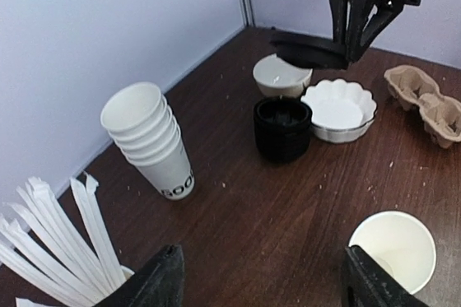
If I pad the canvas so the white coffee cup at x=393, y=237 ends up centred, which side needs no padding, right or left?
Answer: Left
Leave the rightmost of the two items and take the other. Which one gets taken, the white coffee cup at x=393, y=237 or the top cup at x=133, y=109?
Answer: The top cup
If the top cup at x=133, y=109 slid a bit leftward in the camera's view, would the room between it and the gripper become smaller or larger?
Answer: Larger
